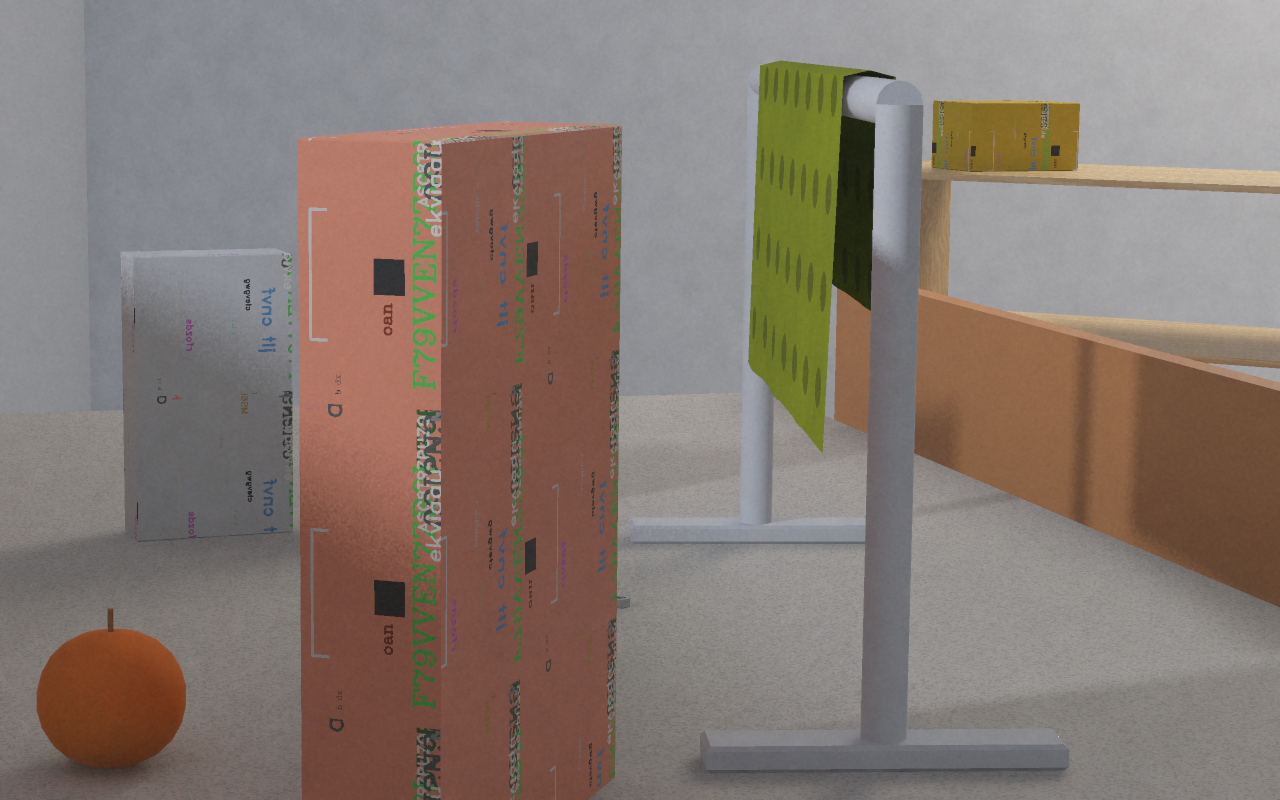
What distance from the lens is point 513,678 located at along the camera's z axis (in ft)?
3.300

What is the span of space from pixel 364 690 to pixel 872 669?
284 mm

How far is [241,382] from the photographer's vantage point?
64.75 inches

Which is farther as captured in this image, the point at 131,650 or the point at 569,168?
the point at 131,650

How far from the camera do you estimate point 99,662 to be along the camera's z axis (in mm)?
1115

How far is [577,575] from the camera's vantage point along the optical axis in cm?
107.0

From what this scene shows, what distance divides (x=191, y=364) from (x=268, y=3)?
11.720 ft

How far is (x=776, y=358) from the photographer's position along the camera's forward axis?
1410mm

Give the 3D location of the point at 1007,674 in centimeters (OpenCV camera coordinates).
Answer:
(18.6, 13.9, 132.4)

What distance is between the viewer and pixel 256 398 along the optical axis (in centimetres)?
165.0

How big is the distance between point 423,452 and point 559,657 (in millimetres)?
161

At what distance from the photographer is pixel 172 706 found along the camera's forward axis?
1.128m

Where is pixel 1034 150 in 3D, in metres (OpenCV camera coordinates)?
(0.400, -0.253, 2.658)

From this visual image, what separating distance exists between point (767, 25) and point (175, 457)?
308.2 cm

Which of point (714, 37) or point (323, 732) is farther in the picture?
point (714, 37)

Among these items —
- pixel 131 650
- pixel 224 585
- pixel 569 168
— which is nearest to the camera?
pixel 569 168

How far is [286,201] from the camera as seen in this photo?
5131 millimetres
